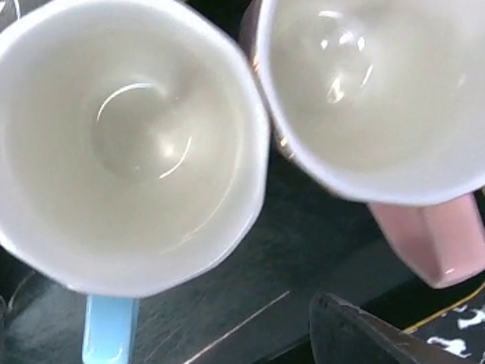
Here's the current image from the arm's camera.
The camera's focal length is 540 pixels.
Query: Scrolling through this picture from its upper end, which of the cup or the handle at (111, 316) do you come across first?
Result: The cup
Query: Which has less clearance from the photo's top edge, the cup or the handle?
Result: The cup
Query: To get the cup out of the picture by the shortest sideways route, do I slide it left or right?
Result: Left
